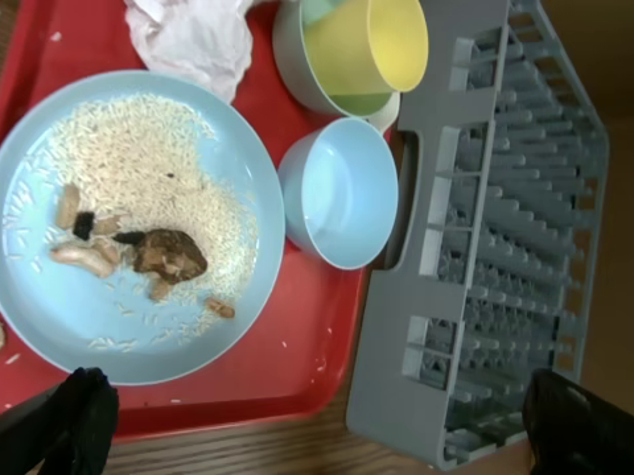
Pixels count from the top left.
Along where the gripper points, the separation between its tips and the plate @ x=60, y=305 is 12.3 cm.
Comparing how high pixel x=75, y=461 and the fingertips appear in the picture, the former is lower.
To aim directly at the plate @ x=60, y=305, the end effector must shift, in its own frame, down.
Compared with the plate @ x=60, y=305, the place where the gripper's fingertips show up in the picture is lower.
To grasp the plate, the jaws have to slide left.
